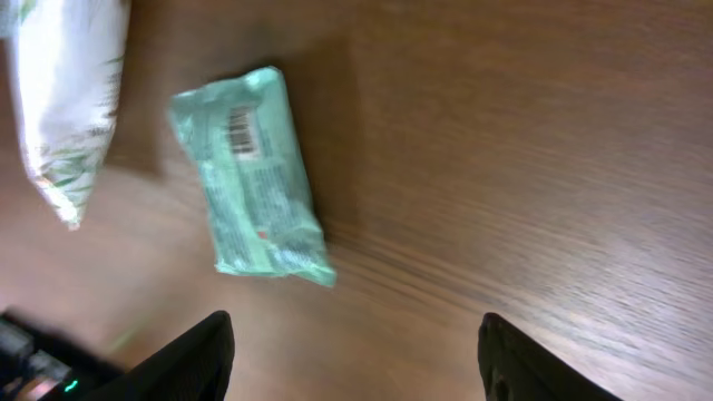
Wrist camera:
For a straight-on approach to the green packet at (231, 118), shift the end effector 5.9 cm to the left and 3.4 cm up.
Measured from the camera, the green packet at (231, 118) is 17.4 cm away.
